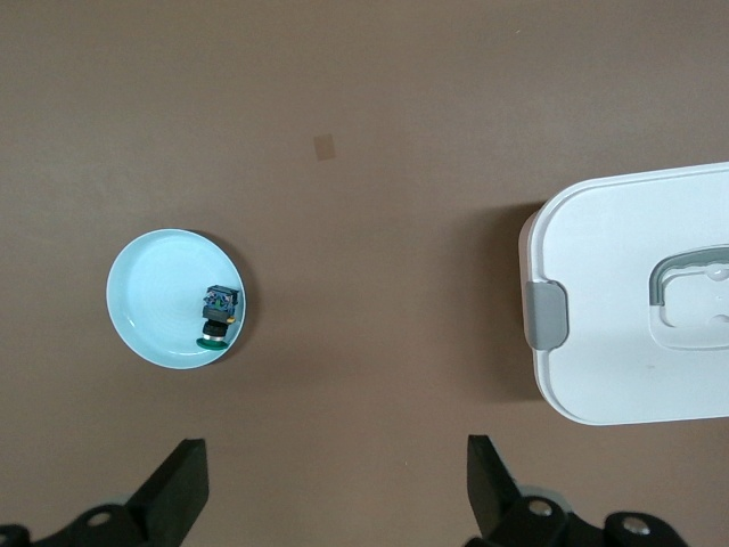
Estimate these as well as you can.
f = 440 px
Q1. distance from pixel (571, 481) to pixel (426, 132)? In inches, please.
A1. The actual distance between pixel (571, 481) and pixel (426, 132) is close to 19.7 inches.

Q2. What's the distance from my viewpoint to pixel (571, 481)? In inches, please.
A2. The camera sees pixel (571, 481) at a depth of 23.4 inches.

Q3. depth of pixel (418, 245)
In inches, please.
A3. The distance between the lens and pixel (418, 245) is 22.1 inches.

Q4. Pixel (644, 252) — depth? In inches, please.
A4. The camera depth at pixel (644, 252) is 15.6 inches.

Q5. Let me know the depth of pixel (567, 122). In inches, please.
A5. The camera is separated from pixel (567, 122) by 20.8 inches.

Q6. What's the depth of pixel (59, 45) in this frame? In inches, please.
A6. The camera depth at pixel (59, 45) is 21.7 inches.

Q7. Estimate how far pixel (59, 45) lies from pixel (418, 245) in the physical scene. In inches, please.
A7. The 3D distance between pixel (418, 245) and pixel (59, 45) comes to 20.4 inches.

Q8. is pixel (227, 451) closer than 20 inches to the camera
(Y/N)
A8. N

